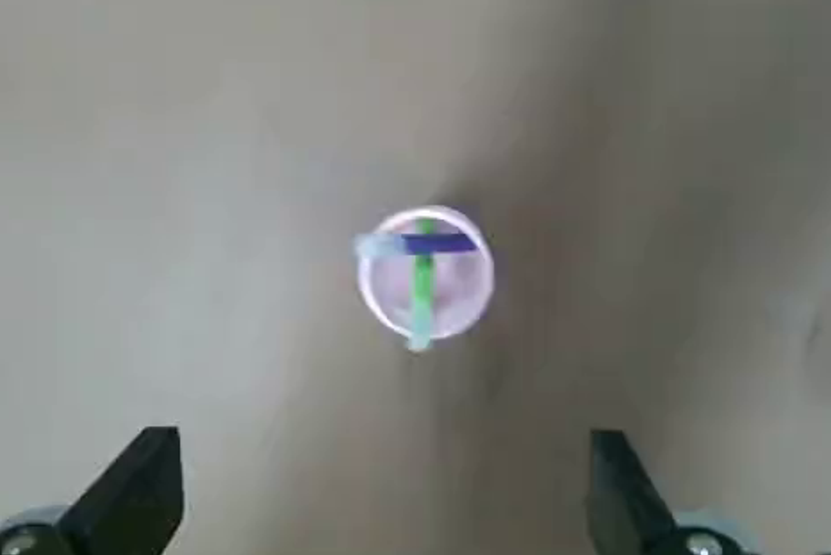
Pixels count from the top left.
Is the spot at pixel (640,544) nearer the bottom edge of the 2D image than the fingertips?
yes
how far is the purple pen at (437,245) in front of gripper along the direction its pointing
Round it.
37 centimeters
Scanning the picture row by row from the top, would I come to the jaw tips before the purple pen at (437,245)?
no
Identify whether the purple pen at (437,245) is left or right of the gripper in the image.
right
